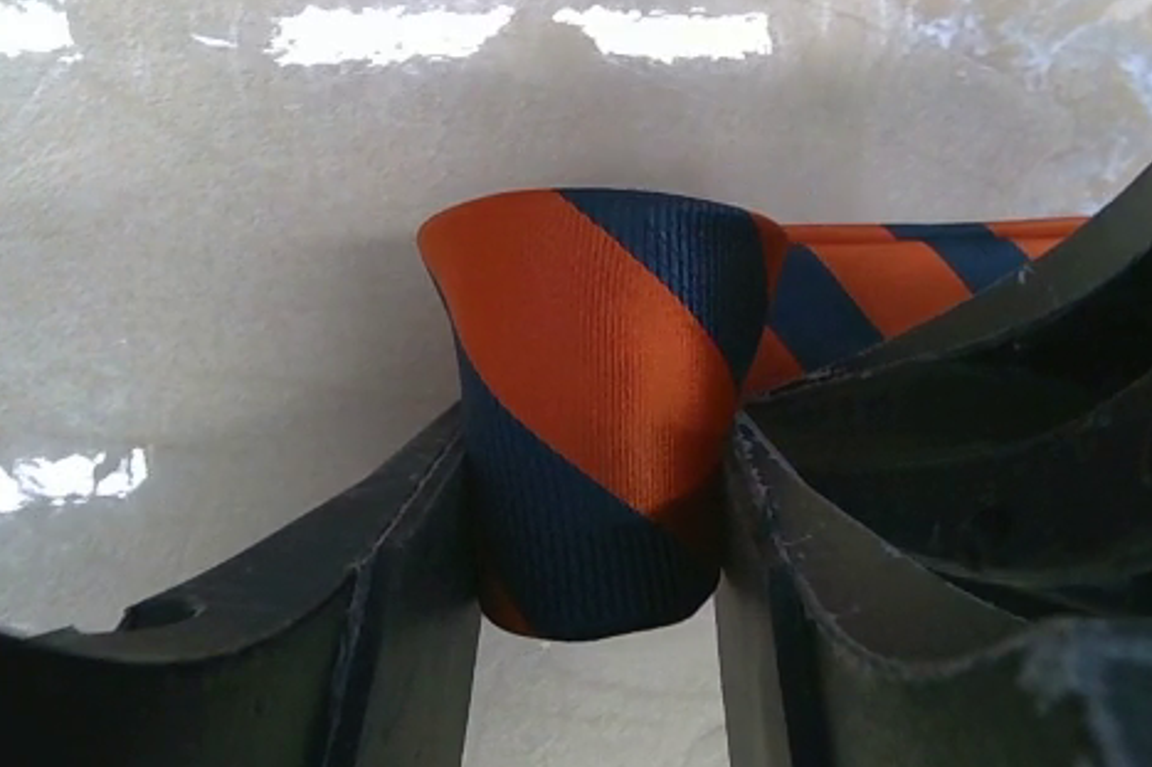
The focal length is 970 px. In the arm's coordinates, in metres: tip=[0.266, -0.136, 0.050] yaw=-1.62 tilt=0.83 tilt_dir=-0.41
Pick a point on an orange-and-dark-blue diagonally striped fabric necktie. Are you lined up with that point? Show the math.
Orange-and-dark-blue diagonally striped fabric necktie: at (620, 316)
Where the gripper would land if lowered vertically: (601, 428)
Offset right in the picture ≈ -0.009 m
Offset up in the picture ≈ 0.022 m
Picture right, in the arm's axes = (cos(yaw), sin(yaw)) = (cos(-1.62), sin(-1.62)) = (-0.049, -0.999)
Picture up, in the arm's axes = (-sin(yaw), cos(yaw)) = (0.999, -0.049)
Move = offset right × picture right + offset up × picture up = -0.009 × (-0.049, -0.999) + 0.022 × (0.999, -0.049) = (0.022, 0.008) m
Target = tip + move = (0.266, -0.136) + (0.022, 0.008) = (0.288, -0.128) m
Length of the move = √(0.022² + 0.008²) = 0.023 m
Lined up (within 0.02 m)? 0.023 ≥ 0.02, so no
